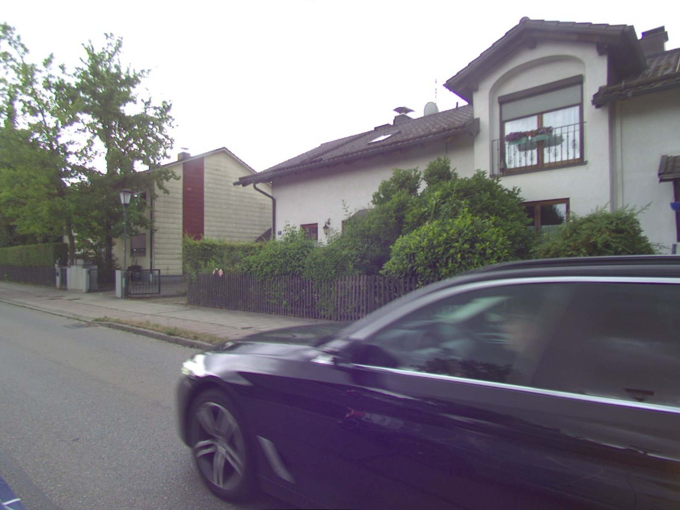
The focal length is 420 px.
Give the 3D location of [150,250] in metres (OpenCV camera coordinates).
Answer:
(-11.18, -0.28, 24.28)

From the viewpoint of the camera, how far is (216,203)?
27291mm

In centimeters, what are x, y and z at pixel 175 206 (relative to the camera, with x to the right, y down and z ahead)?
(-991, -286, 2498)

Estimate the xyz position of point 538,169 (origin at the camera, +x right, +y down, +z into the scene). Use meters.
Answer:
(4.84, -2.03, 10.71)

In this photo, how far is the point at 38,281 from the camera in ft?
76.3

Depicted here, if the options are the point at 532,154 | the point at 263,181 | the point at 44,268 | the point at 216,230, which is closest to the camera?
the point at 532,154

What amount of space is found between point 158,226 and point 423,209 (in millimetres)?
19548

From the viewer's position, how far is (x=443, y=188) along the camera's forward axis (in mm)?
9062

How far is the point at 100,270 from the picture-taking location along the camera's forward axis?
22601 mm

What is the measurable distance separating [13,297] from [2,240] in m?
22.9

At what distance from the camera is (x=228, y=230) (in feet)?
91.5

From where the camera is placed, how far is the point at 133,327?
8911 millimetres

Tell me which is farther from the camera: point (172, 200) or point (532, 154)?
point (172, 200)

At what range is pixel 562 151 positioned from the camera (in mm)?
10923

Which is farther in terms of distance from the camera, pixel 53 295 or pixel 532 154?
pixel 53 295

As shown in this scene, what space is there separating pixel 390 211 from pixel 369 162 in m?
5.17

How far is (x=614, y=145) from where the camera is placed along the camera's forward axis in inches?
395

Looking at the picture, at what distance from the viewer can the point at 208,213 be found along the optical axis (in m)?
26.8

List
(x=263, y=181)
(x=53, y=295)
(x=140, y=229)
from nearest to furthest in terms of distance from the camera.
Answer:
(x=263, y=181) → (x=53, y=295) → (x=140, y=229)

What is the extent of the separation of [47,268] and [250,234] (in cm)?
1215

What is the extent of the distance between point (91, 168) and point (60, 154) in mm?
1924

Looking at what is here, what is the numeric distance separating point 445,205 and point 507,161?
13.3ft

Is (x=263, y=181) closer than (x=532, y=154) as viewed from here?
No
